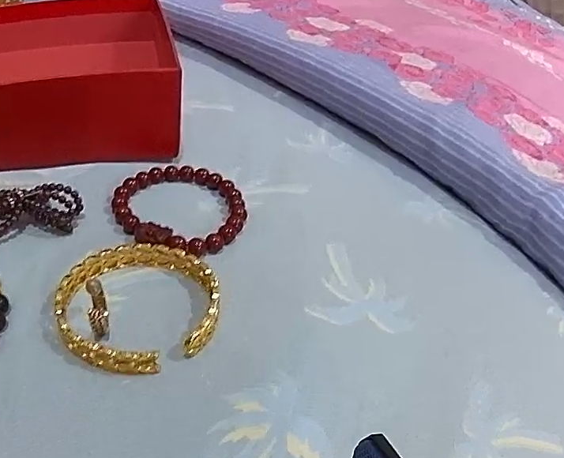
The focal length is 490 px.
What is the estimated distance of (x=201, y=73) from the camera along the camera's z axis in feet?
1.196

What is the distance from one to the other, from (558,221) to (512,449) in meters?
0.120

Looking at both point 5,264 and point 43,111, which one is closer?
point 5,264

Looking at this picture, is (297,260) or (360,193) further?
(360,193)

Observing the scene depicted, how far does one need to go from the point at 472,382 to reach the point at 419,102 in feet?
0.577

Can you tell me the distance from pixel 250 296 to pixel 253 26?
0.262 m

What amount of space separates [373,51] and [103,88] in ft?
0.739

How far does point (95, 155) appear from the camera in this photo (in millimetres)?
235

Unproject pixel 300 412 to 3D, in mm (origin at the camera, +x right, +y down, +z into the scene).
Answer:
(7, 55, 143)

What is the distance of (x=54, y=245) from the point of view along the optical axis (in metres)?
0.186

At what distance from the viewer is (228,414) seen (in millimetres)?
138

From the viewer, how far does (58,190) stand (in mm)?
192

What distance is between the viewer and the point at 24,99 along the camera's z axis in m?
0.204

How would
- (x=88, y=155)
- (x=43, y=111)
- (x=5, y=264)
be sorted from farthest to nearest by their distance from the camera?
1. (x=88, y=155)
2. (x=43, y=111)
3. (x=5, y=264)

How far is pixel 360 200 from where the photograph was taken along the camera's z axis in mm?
246

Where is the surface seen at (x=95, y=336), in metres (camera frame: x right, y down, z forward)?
(-0.062, 0.036, 0.153)

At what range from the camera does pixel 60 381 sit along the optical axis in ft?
0.446

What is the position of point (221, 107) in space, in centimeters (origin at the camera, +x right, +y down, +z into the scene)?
(-3.7, -8.0, 31.5)

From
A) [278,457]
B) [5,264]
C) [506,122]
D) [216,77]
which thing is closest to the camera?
[278,457]

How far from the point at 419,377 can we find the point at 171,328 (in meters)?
0.089

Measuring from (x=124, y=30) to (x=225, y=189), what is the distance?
269 mm

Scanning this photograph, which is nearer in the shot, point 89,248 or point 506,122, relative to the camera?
point 89,248

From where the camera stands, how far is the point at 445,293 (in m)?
0.200
